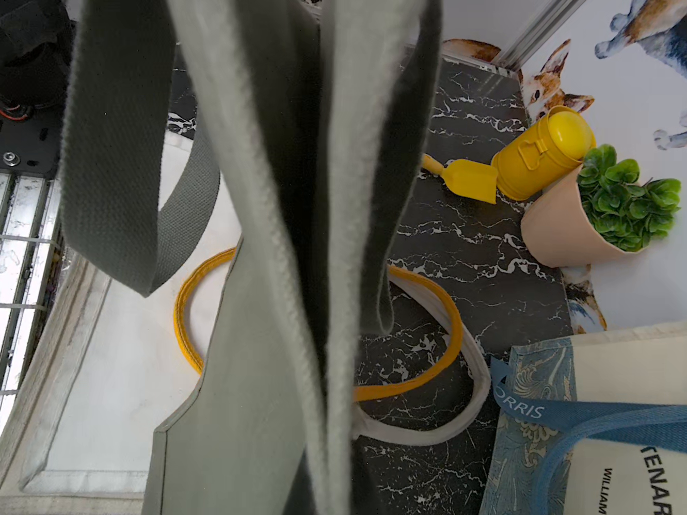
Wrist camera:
**Question:** How far back from the lens is the spot at (684, 509), in inches? Format: JSON
**Answer:** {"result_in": 10.9}

**Question:** Please report the distance between the lens and the spot at (389, 399). (Unit: inches) Format: JSON
**Answer:** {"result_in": 16.7}

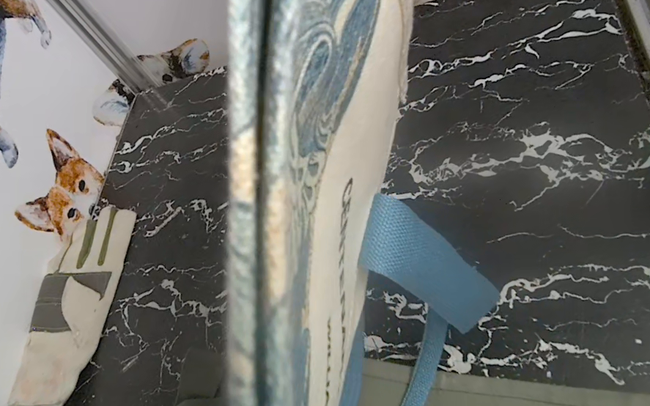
**Question:** How far back from the lens is the spot at (532, 101), in inches? Format: JSON
**Answer:** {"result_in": 21.2}

**Question:** Please report the distance between the lens and the spot at (158, 276). (Unit: inches) Format: JSON
**Answer:** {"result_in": 23.9}

